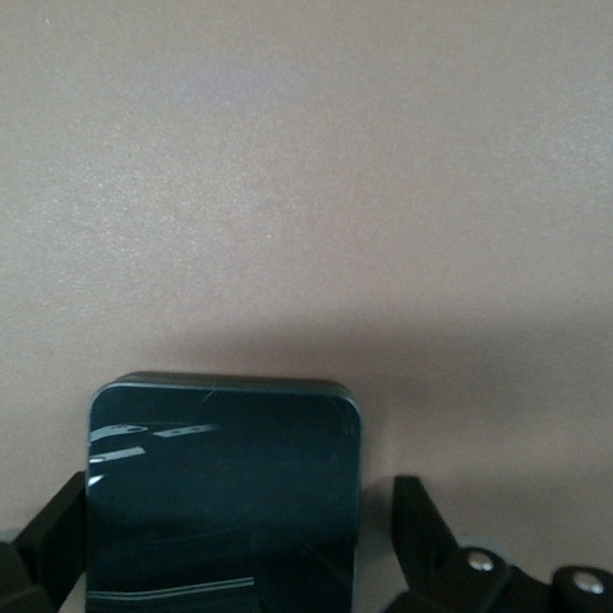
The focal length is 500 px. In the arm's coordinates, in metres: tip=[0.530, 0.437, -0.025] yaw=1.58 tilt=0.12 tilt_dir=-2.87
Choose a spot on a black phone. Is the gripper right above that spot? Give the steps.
Black phone: at (225, 499)
Where the gripper would land: (252, 488)
Error right in the picture ≈ -0.005 m
Error up in the picture ≈ 0.009 m, ignoring height (the point only appears below the landing spot because of the viewpoint)
Picture right, in the arm's axes = (cos(yaw), sin(yaw)) = (cos(1.58), sin(1.58)) = (-0.009, 1.000)
Picture up, in the arm's axes = (-sin(yaw), cos(yaw)) = (-1.000, -0.009)
Move = error right × picture right + error up × picture up = -0.005 × (-0.009, 1.000) + 0.009 × (-1.000, -0.009) = (-0.009, -0.005) m
Target = tip + move = (0.530, 0.437) + (-0.009, -0.005) = (0.521, 0.432) m
Distance to move = √((-0.009)² + (-0.005)²) = 0.010 m
Lined up (within 0.02 m)? 0.010 < 0.02, so yes
